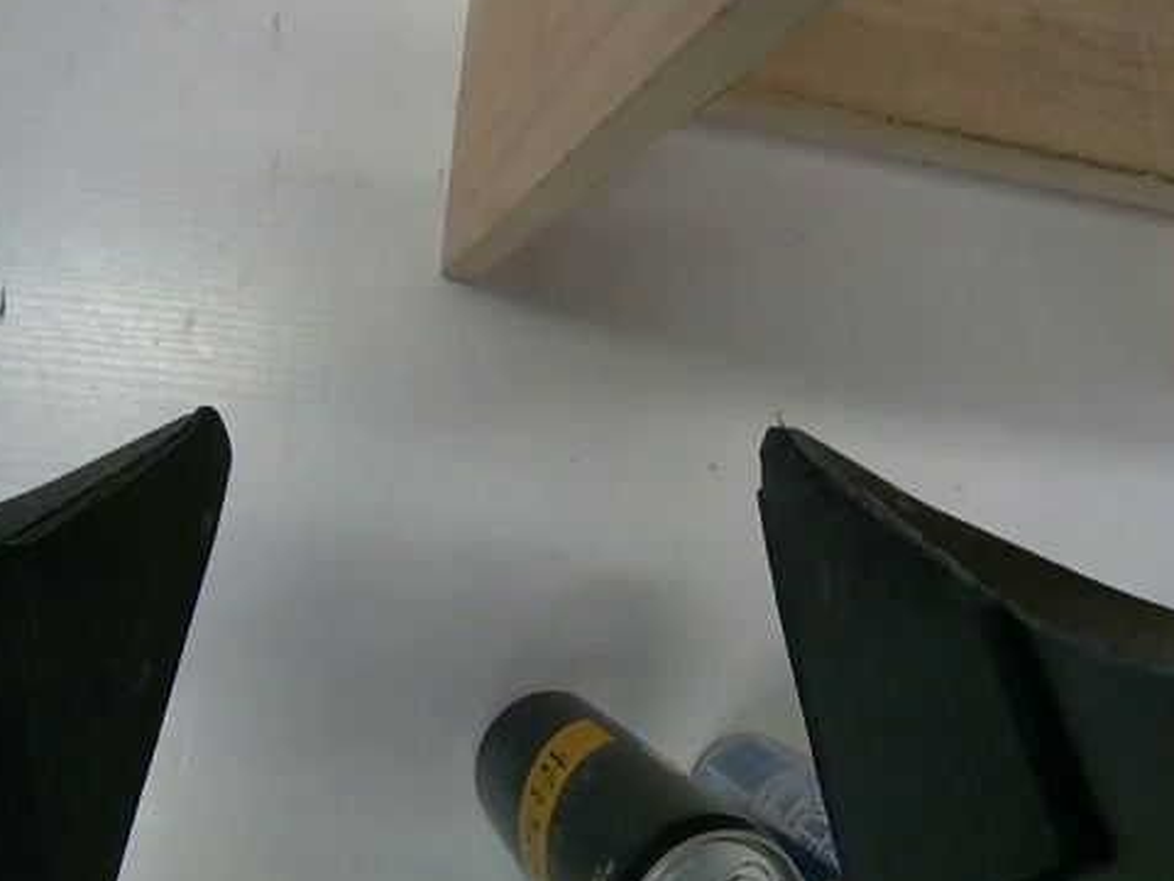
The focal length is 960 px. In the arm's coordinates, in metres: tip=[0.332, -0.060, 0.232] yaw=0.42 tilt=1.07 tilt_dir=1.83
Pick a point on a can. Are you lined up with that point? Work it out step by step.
Can: at (610, 828)
Where the gripper would land if lowered vertically: (344, 471)
Gap right in the picture ≈ 0.060 m
Gap up in the picture ≈ -0.093 m
Picture right, in the arm's axes = (cos(yaw), sin(yaw)) = (cos(0.42), sin(0.42)) = (0.913, 0.408)
Picture up, in the arm's axes = (-sin(yaw), cos(yaw)) = (-0.408, 0.913)
Move = gap right · picture right + gap up · picture up = 0.060 · (0.913, 0.408) + (-0.093) · (-0.408, 0.913) = (0.093, -0.060) m
Goal = tip + move = (0.332, -0.060) + (0.093, -0.060) = (0.425, -0.120) m
Length of the move = √(0.093² + (-0.060)²) = 0.111 m
Lined up (within 0.02 m)? 0.111 ≥ 0.02, so no
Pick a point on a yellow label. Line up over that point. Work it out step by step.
Yellow label: at (575, 740)
Where the gripper would land if lowered vertically: (344, 471)
Gap right in the picture ≈ 0.070 m
Gap up in the picture ≈ -0.085 m
Picture right, in the arm's axes = (cos(yaw), sin(yaw)) = (cos(0.42), sin(0.42)) = (0.913, 0.408)
Picture up, in the arm's axes = (-sin(yaw), cos(yaw)) = (-0.408, 0.913)
Move = gap right · picture right + gap up · picture up = 0.070 · (0.913, 0.408) + (-0.085) · (-0.408, 0.913) = (0.099, -0.049) m
Goal = tip + move = (0.332, -0.060) + (0.099, -0.049) = (0.431, -0.109) m
Length of the move = √(0.099² + (-0.049)²) = 0.110 m
Lined up to begin with (within 0.02 m)? 0.110 ≥ 0.02, so no
